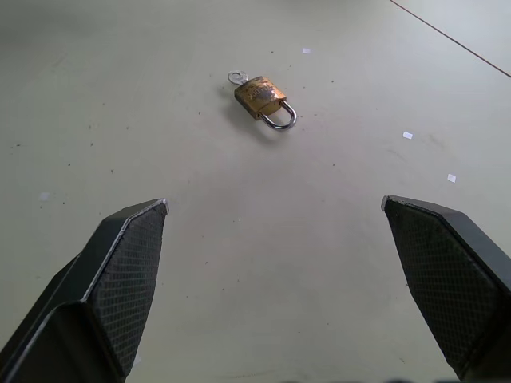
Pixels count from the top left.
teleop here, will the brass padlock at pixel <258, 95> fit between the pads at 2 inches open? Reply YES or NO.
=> YES.
